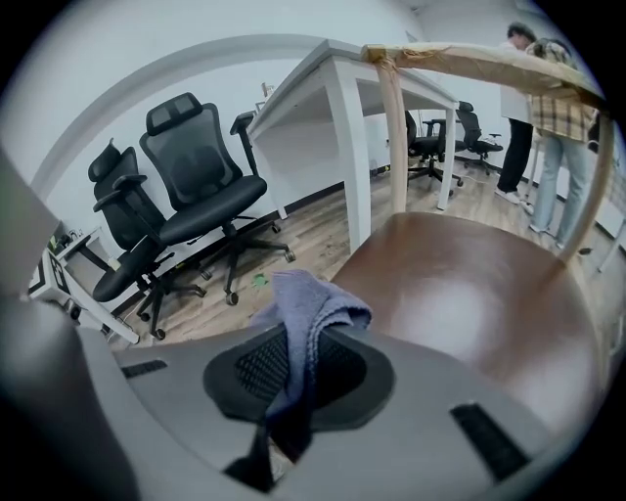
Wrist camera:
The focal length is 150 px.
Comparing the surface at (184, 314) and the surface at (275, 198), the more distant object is the surface at (275, 198).
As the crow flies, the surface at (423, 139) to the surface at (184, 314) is 90 inches.
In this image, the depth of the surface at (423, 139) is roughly 37 inches.
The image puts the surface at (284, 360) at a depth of 3 inches.
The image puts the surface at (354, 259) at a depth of 7 inches.
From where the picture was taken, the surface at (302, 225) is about 44 inches away.
